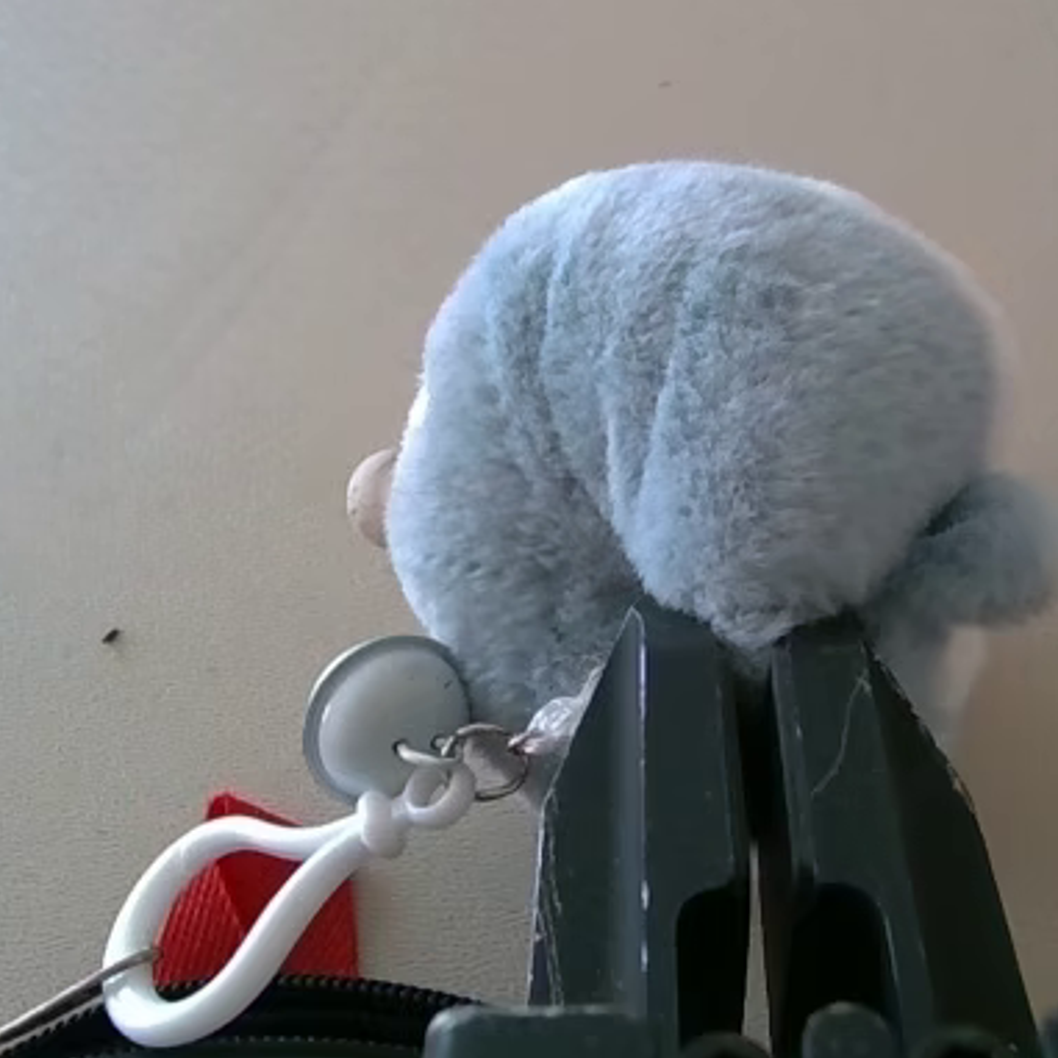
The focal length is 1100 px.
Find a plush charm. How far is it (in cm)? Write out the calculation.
Position in the image: (709, 392)
Endpoints: (700, 617), (711, 164)
Size in the image = sqrt((711 - 700)^2 + (617 - 164)^2) = 453 px
True size: about 4.6 cm
Distance from the camera = focal length * true size / size in the image = 1100 * 4.6 / 453 = 11.2 cm
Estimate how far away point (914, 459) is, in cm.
10.6
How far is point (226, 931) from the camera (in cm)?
14.0
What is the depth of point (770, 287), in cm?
10.4
